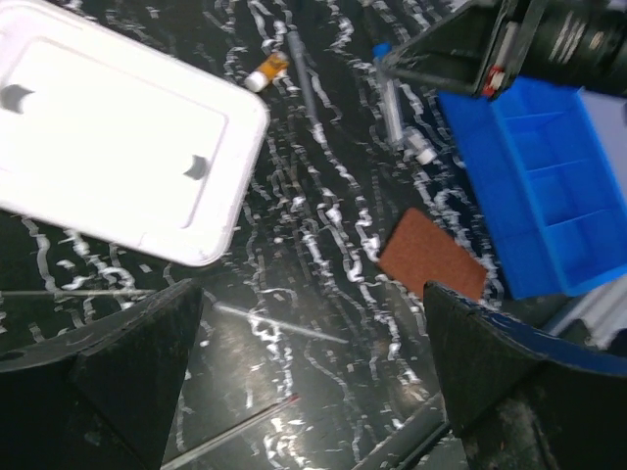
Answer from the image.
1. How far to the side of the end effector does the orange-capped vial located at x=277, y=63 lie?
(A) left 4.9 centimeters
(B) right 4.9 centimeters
A
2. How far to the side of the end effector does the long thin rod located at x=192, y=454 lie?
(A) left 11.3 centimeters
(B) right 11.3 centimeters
A
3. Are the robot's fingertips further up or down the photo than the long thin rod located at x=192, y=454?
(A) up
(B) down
A
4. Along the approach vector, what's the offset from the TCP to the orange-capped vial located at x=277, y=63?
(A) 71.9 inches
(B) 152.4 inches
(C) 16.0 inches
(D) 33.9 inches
C
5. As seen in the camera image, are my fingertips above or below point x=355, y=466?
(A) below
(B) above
B
